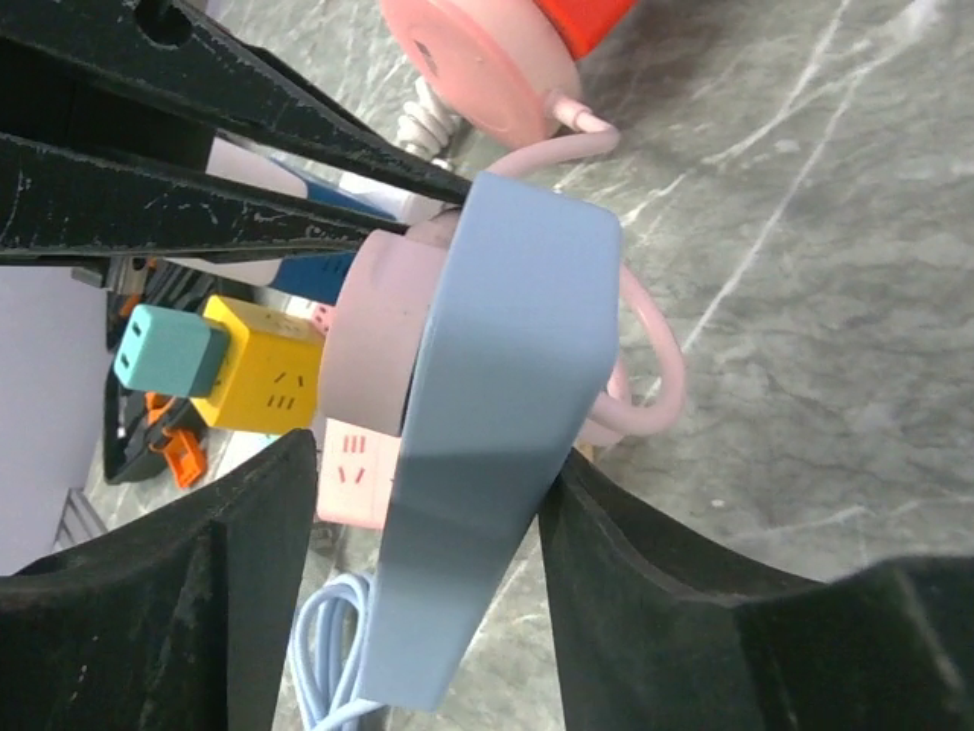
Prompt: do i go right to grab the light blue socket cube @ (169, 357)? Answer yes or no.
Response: no

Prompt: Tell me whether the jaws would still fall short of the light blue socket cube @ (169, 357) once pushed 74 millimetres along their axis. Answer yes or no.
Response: yes

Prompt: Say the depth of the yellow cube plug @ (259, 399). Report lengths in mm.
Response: 367 millimetres

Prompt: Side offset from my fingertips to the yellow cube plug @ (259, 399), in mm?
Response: left by 100 millimetres

